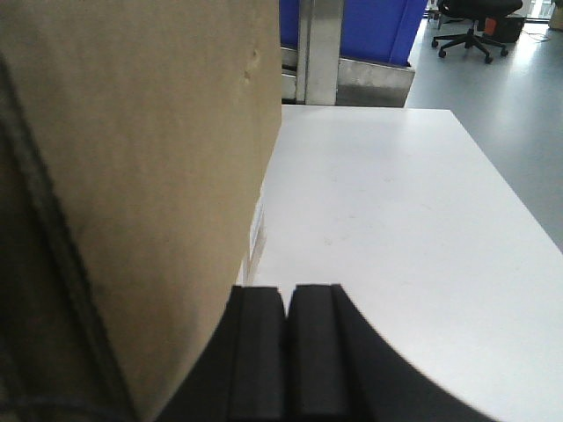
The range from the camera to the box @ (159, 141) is 4 inches.
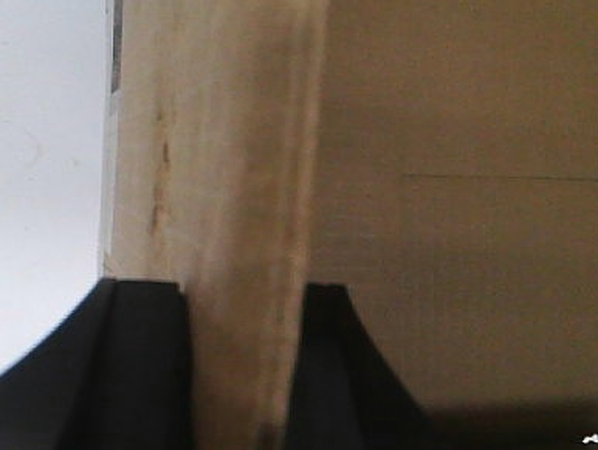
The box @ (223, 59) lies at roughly 4 inches from the camera.
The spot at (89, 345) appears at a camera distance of 4 inches.
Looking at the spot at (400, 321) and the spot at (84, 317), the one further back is the spot at (400, 321).
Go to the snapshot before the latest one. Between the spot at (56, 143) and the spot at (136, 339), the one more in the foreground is the spot at (56, 143).
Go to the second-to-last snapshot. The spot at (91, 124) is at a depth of 3 inches.
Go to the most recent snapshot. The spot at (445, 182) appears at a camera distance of 14 inches.
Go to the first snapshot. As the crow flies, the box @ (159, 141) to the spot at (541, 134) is 105 inches.
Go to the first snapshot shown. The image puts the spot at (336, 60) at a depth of 25 inches.
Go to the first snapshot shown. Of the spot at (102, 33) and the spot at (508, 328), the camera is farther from the spot at (508, 328).
